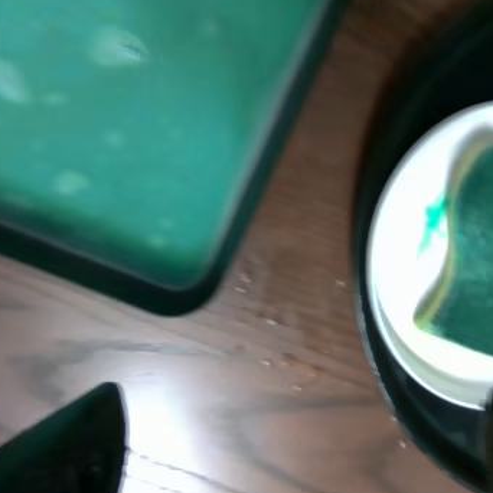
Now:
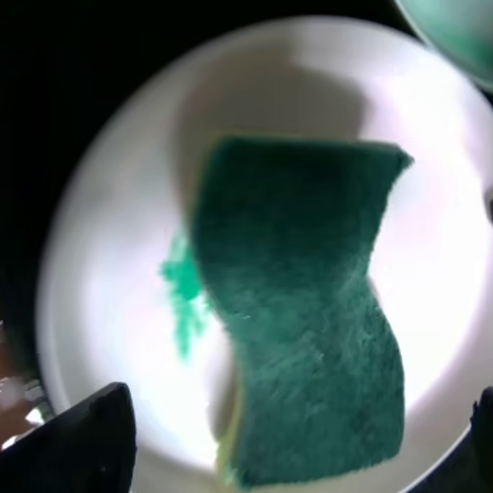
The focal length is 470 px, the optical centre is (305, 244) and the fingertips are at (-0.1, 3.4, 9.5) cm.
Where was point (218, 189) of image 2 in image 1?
[483, 168]
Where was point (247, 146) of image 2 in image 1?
out of view
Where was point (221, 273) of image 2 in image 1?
[469, 211]
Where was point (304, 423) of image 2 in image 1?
[482, 309]
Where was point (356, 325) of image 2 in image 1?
out of view
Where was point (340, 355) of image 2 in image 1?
out of view
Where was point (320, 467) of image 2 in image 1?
[482, 343]
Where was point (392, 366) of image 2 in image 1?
out of view
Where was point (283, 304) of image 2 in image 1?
out of view
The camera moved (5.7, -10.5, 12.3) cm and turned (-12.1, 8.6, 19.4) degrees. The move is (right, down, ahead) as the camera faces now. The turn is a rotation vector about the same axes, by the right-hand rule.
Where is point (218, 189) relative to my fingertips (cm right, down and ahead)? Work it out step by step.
Same point in image 1: (483, 168)
Lens distortion: small
Without the rotation = (483, 168) rotated by (12.1, -8.6, -19.4) degrees = (364, 22)
Disparity in y = 22 - 189 = -167 px
Pixels from centre = 22 - 244 = -222 px
Depth = (focal length * move down - pixels from centre * move ahead) / disparity = (470 * (-10.5) - (-222) * 12.3) / (-167) = (-4935 - (-2730.6)) / (-167) = -2204.4 / (-167) = 13.2 cm
Right of the camera = (x - centre x) * depth / focal length = (218 - 305) * 13.2 / 470 = -2.4 cm
Down from the camera = (y - centre y) * depth / focal length = (189 - 244) * 13.2 / 470 = -1.5 cm
Offset = (right, down, depth) - fingertips = (-2.4, -1.5, 13.2) - (-0.1, 3.4, 9.5) = (-2.3, -4.9, 3.7) cm
If I closed now, would that point be between the fingertips? no
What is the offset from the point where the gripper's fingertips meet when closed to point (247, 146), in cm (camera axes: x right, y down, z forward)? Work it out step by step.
Same point in image 1: out of view, so can't triangulate
Depth ≈ 13.1 cm
Right of the camera = (x - centre x) * depth / focal length = (247 - 305) * 13.1 / 470 = -1.6 cm
Down from the camera = (y - centre y) * depth / focal length = (146 - 244) * 13.1 / 470 = -2.7 cm
Offset = (right, down, depth) - fingertips = (-1.6, -2.7, 13.1) - (-0.1, 3.4, 9.5) = (-1.5, -6.1, 3.6) cm
If I closed now, would that point be between the fingertips? no
